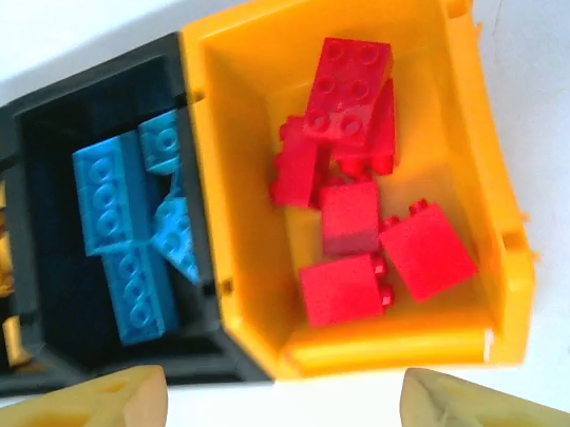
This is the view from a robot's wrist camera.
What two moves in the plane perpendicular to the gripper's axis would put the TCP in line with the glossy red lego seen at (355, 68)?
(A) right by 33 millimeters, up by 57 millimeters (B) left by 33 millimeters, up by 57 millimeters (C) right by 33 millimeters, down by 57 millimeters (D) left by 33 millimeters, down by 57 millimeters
(A) right by 33 millimeters, up by 57 millimeters
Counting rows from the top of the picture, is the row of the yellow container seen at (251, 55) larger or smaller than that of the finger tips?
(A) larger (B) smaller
(B) smaller
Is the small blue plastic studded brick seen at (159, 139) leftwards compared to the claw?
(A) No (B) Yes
(B) Yes
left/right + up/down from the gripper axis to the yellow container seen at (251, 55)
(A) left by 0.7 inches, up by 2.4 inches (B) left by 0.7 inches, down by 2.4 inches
(A) left by 0.7 inches, up by 2.4 inches
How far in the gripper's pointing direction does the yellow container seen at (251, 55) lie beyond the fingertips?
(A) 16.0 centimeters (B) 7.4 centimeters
(A) 16.0 centimeters
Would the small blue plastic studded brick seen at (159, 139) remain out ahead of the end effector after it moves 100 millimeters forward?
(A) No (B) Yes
(B) Yes
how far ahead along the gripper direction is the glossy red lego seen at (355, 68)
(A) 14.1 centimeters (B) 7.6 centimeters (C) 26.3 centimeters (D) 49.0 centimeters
(A) 14.1 centimeters
